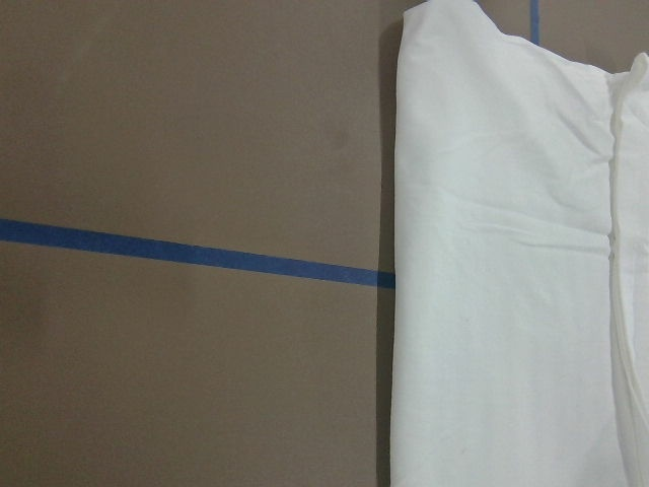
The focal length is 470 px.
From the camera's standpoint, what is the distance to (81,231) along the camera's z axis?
22.7 centimetres

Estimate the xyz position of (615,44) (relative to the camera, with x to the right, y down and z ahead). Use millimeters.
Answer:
(272, -190, 440)

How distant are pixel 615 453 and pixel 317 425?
0.833ft

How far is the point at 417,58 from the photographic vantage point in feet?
1.040

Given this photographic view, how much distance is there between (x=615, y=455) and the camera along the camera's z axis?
36.0 cm

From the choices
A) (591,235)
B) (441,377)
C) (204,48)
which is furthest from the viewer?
(591,235)

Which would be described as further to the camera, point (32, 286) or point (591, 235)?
point (591, 235)

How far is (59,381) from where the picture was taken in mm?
215

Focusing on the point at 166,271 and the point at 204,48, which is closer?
the point at 166,271

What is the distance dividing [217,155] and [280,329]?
0.335 ft

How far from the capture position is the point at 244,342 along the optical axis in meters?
0.253

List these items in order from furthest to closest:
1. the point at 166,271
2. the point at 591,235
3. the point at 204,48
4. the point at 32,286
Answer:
the point at 591,235
the point at 204,48
the point at 166,271
the point at 32,286

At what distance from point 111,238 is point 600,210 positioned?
0.373 metres

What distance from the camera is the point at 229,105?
0.268 meters

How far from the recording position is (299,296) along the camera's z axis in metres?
0.270

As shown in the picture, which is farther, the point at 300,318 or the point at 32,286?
the point at 300,318

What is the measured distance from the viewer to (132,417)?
0.739 ft

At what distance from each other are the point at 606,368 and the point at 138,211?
361mm

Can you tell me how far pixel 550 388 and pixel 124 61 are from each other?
0.347m

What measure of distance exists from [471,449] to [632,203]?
268 millimetres

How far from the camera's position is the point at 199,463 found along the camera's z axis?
9.24 inches

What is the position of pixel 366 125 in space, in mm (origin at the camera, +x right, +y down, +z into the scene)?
(27, -79, 307)

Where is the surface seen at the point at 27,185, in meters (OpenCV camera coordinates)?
(-0.139, -0.029, 0.220)
